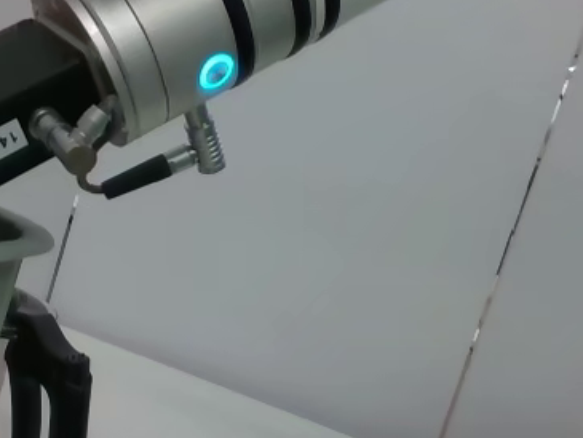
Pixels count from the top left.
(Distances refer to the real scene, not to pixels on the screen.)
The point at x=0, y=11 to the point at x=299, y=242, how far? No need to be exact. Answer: ~12 inches
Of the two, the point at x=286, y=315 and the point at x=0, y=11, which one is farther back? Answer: I'd go with the point at x=286, y=315.
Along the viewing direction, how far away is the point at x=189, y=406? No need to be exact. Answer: Depth: 31 inches.
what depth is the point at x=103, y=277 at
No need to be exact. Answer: Somewhere near 35 inches.
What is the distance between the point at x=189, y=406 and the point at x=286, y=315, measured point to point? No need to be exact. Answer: Just about 5 inches.
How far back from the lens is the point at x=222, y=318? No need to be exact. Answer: Its depth is about 34 inches.
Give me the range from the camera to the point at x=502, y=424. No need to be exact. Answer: Looks like 32 inches.
